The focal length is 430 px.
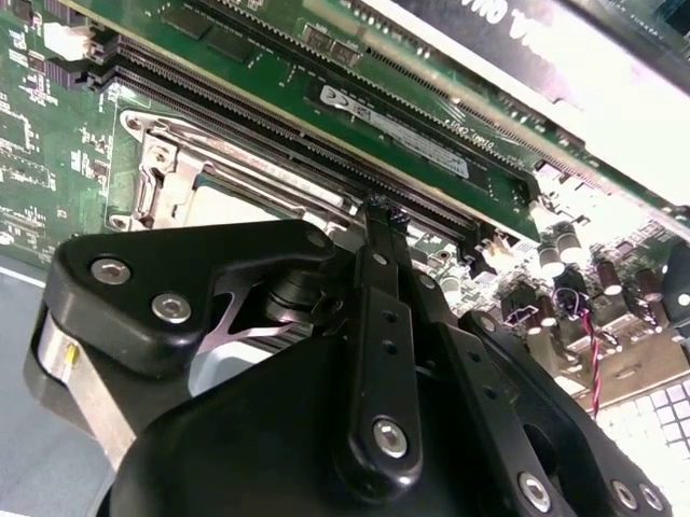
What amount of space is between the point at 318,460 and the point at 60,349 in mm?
49

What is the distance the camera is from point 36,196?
0.597 ft

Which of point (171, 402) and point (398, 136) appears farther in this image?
point (398, 136)

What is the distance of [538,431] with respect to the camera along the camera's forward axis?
0.093 metres

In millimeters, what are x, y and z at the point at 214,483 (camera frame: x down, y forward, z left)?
(28, 53, 16)

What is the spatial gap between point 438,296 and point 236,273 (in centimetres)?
5.7

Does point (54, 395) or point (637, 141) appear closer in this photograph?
point (637, 141)

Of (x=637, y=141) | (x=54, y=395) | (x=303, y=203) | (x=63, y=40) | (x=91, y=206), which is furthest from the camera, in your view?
(x=91, y=206)

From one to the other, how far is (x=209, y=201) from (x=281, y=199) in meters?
0.027

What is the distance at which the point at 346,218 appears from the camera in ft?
0.536

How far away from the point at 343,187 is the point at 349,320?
7.4cm

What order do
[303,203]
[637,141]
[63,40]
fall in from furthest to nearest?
1. [303,203]
2. [63,40]
3. [637,141]

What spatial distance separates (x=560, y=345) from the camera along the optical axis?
7.38 inches

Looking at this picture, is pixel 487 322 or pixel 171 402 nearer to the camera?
pixel 171 402

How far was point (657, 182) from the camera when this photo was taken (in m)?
0.061

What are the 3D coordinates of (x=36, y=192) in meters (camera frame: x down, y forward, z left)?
(-0.027, 0.180, 0.131)

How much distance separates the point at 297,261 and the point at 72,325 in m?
0.049

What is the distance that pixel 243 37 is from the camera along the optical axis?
11.3 centimetres

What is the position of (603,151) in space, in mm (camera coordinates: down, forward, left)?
(-15, 59, -36)

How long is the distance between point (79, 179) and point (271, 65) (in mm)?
108

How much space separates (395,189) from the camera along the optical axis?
152mm

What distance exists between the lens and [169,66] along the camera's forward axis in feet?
0.421

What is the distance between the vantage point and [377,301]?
94 millimetres
